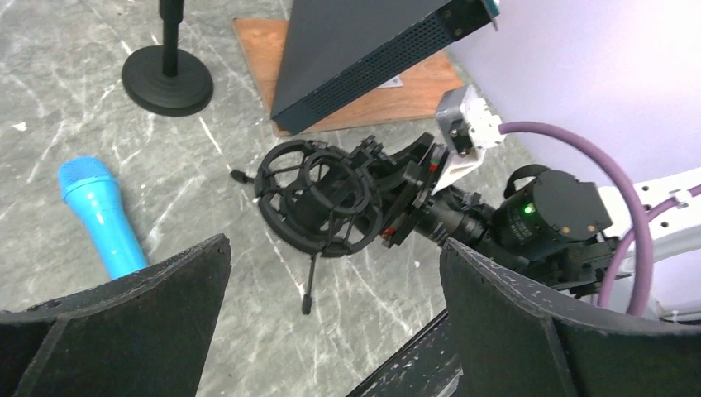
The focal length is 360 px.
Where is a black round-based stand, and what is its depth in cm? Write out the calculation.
Pixel: (166, 78)
Opposite edges: (122, 77), (188, 53)
Size in the image = √((188 - 122)² + (77 - 53)²) = 70 px
Physical size ≈ 9.1 cm
Depth = focal length · physical size / size in the image = 360 · 9.1 / 70 = 46.8 cm
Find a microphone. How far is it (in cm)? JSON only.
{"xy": [88, 185], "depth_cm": 34.2}
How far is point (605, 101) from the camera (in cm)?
65.8
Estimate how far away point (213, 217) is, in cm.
42.5
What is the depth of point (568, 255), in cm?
30.9
